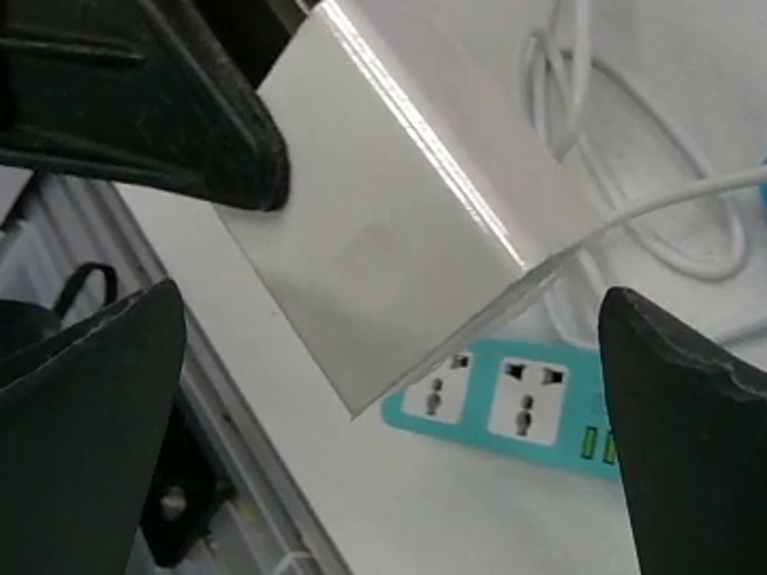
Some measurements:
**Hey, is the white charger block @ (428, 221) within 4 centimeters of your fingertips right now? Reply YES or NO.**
YES.

